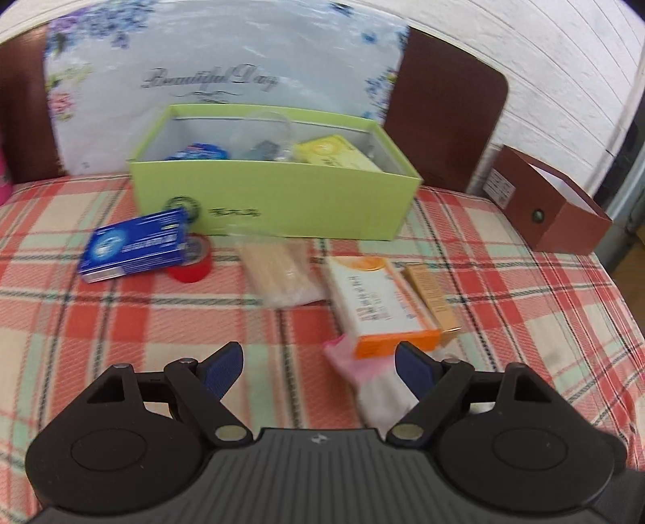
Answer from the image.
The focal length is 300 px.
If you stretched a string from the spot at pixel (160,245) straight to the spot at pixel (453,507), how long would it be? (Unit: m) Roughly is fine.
Approximately 0.25 meters

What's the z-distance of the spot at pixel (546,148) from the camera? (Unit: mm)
Approximately 473 millimeters

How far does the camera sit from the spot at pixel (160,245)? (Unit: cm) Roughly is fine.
Approximately 23 centimeters

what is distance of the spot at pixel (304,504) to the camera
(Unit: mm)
Approximately 39 millimeters

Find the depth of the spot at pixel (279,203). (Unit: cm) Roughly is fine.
Approximately 28 centimeters

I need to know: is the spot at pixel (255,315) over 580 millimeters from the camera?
No

